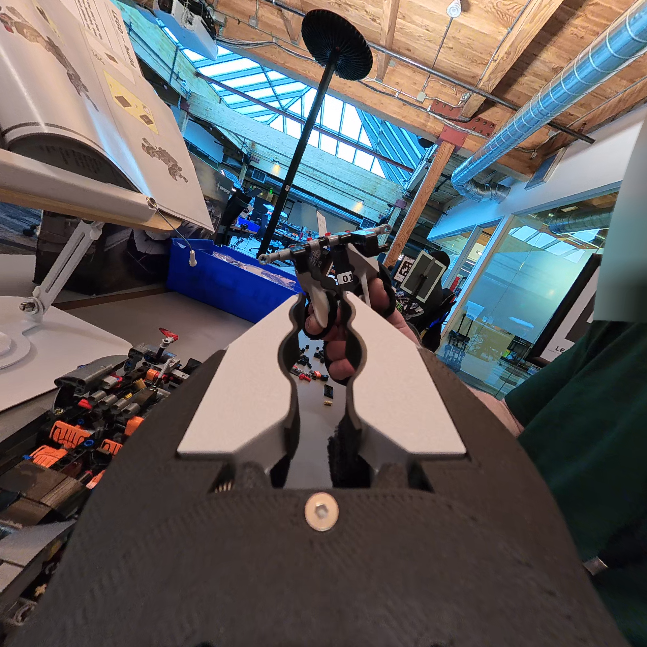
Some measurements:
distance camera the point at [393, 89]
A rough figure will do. 372 centimetres
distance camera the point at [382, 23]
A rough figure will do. 281 centimetres
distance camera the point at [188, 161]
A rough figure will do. 39 centimetres
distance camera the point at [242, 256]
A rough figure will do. 74 centimetres
